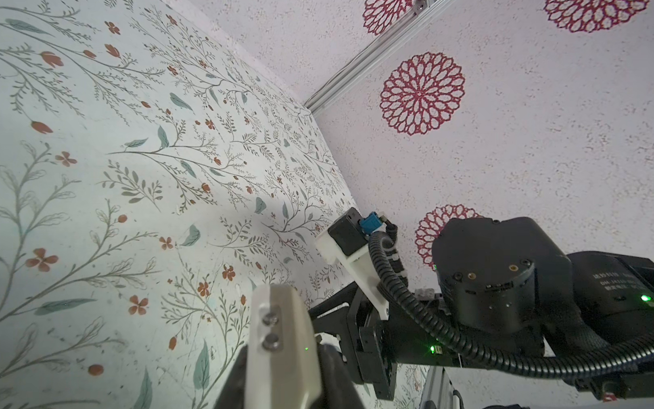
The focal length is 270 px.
Of the spot at pixel (74, 81) and the spot at pixel (380, 32), the one sitting further away is the spot at pixel (380, 32).
Judging by eye, the spot at pixel (54, 287) is 13.8 cm from the camera.
The z-distance from the camera to the spot at pixel (229, 120) is 40.3 cm.
The estimated distance from the spot at pixel (54, 287) to the spot at pixel (380, 32) is 87.3 cm.
In this image, the depth of the spot at pixel (222, 261) is roughly 26.1 cm.
The real-world distance between the spot at pixel (155, 328) and the spot at pixel (434, 254) is approximately 20.6 cm.
Relative to the camera, the spot at pixel (434, 254) sits at a depth of 20.7 cm.
